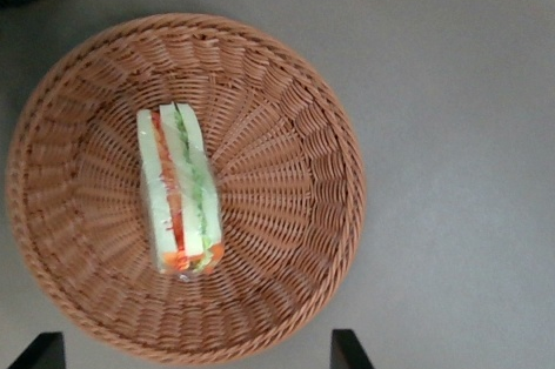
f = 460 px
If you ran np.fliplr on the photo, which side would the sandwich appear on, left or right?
Right.
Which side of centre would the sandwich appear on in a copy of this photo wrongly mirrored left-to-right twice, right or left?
Left.
